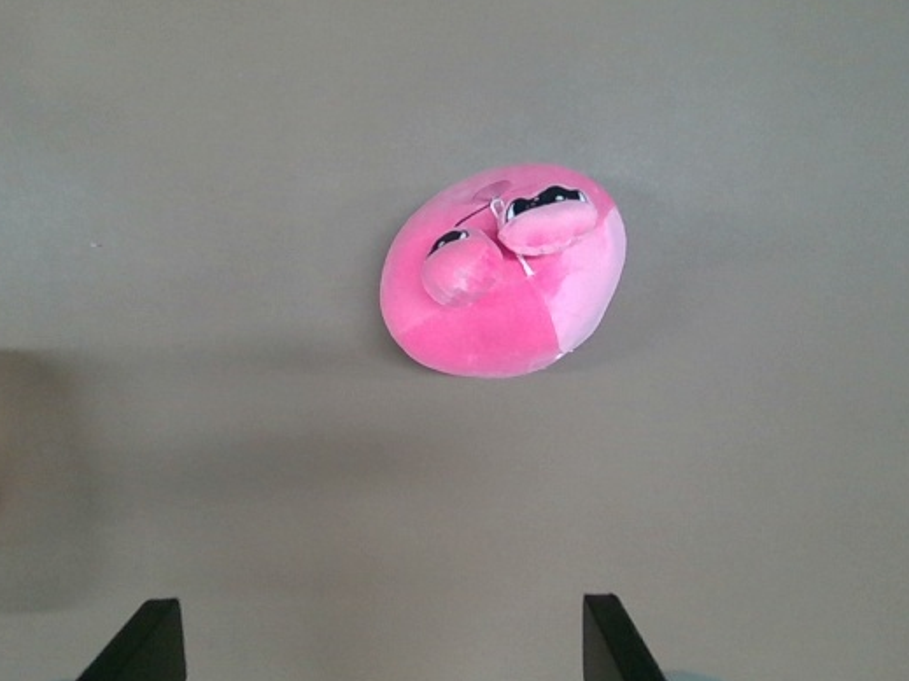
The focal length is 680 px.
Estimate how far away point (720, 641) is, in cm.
61.9
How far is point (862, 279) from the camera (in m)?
0.561
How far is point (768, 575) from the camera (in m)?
0.607
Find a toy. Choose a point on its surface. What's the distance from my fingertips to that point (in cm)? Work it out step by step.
Where the fingertips would meet: at (385, 608), depth ≈ 16.4 cm
Toy: at (501, 272), depth ≈ 41.4 cm
Ahead = object depth − fingertip depth = 41.4 − 16.4 = 25.0 cm
Right of the fingertips ≈ 5.5 cm
Down from the fingertips ≈ -11.4 cm
Straight-line distance = √(ahead² + right² + down²) = √(25.0² + 5.5² + (-11.4)²) = 28.0 cm
